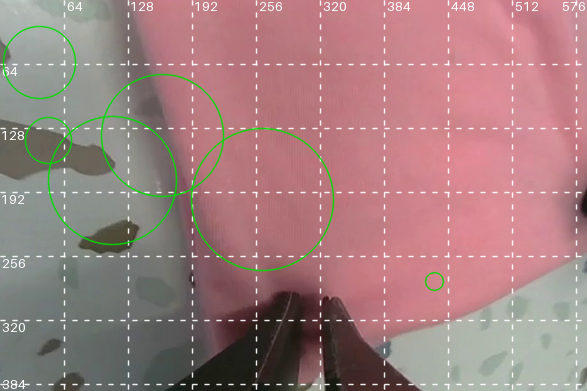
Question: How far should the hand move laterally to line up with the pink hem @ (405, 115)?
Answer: right by 0.030 m

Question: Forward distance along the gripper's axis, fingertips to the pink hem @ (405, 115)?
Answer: ~0.045 m

